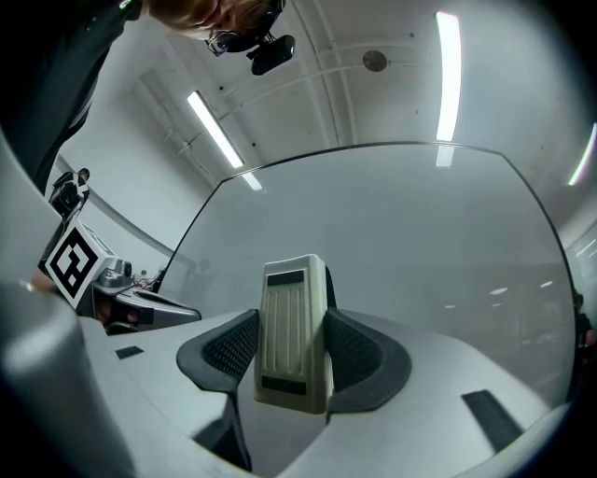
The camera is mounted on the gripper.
distant one of pixel (362, 127), the board at (400, 244): pixel (362, 127)
depth at pixel (248, 139): 2164 mm
range the board at (400, 244) to pixel (248, 139): 2843 mm
camera range to pixel (424, 240): 183 mm
z offset pixel (179, 214) from pixel (380, 278): 2206 mm
the eraser at (292, 330) z-depth: 90 mm
dist pixel (297, 148) to the eraser at (292, 330): 2711 mm
pixel (246, 288) vs pixel (297, 148) farther: pixel (297, 148)
